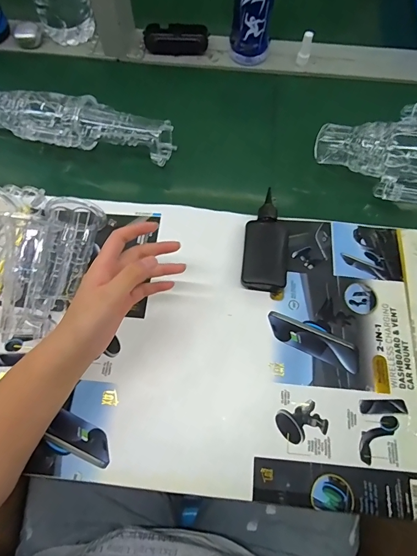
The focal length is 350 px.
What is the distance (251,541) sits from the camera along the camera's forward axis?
17.68 inches

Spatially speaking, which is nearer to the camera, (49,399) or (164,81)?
(49,399)

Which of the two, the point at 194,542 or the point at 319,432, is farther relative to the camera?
the point at 194,542

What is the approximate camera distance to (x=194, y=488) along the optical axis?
0.361 meters

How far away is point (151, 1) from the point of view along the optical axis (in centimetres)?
82.7

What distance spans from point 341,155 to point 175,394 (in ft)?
1.288

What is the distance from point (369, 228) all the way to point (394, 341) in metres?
0.156

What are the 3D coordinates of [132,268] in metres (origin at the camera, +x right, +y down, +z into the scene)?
(-0.070, -0.009, 0.318)

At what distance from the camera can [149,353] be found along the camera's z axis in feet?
1.341

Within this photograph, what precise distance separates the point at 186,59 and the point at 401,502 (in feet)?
2.331

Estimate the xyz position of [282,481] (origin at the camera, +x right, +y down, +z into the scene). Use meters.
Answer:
(0.076, 0.209, 0.357)

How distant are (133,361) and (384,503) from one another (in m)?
0.301

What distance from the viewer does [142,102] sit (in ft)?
2.072

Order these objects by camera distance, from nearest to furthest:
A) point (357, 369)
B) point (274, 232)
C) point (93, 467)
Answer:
point (93, 467) → point (357, 369) → point (274, 232)

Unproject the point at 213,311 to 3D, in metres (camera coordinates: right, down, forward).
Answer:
(0.006, 0.041, 0.422)

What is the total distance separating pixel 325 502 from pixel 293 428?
73 mm

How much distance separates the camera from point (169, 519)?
494 millimetres

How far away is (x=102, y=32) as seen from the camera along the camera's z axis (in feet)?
1.898

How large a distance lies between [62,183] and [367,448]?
0.534 m

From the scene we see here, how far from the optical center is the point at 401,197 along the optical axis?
46.0 cm

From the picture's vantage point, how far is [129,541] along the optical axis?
403mm

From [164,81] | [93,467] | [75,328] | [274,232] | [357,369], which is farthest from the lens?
[164,81]

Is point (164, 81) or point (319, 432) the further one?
point (164, 81)
